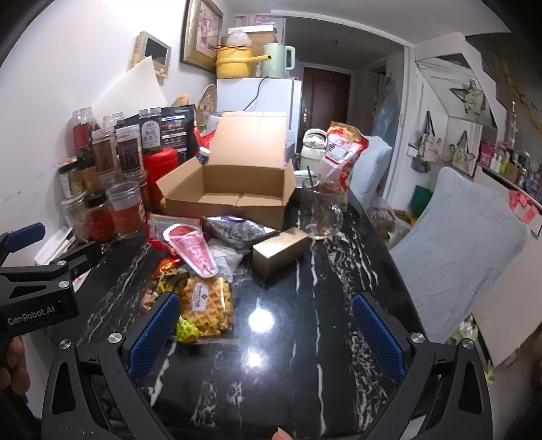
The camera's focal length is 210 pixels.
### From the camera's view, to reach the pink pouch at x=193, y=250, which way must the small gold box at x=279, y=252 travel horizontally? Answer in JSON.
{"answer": "left"}

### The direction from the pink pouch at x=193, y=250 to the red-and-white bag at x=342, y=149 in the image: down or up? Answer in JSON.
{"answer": "up"}

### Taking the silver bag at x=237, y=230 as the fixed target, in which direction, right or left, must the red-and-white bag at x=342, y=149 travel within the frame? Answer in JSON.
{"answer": "left"}

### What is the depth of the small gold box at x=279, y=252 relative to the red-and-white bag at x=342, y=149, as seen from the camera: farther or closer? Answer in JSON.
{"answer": "closer"}

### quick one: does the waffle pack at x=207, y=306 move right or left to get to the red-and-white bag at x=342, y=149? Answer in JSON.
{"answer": "right"}

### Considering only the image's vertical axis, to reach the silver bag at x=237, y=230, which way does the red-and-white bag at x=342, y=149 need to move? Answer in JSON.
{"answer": "down"}

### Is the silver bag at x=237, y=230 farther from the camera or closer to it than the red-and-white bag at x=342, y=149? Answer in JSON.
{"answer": "closer"}

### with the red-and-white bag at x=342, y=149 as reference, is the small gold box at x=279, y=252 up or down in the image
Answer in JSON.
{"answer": "down"}

